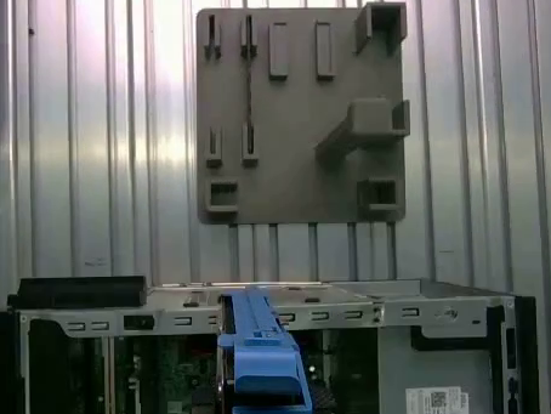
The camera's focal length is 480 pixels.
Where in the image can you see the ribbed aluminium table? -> (86,170)
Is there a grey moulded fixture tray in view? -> yes
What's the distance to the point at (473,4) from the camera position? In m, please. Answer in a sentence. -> It's about 0.533 meters away.
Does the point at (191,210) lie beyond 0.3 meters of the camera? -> yes
